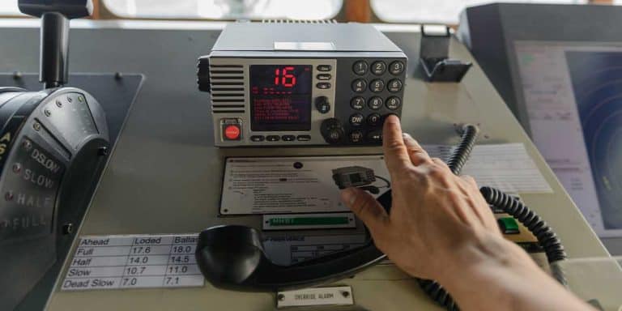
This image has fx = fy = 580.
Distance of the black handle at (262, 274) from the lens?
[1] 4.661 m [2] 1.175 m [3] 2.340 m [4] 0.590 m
[4]
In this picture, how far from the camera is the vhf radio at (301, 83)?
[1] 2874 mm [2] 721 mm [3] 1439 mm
[2]
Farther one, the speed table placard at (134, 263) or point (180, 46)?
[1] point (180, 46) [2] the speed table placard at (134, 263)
[1]
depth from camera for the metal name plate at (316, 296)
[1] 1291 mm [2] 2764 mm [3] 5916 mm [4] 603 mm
[4]
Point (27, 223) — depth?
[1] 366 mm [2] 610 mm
[2]
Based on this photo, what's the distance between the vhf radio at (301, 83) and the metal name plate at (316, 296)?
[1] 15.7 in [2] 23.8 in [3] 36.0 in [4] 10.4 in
[4]
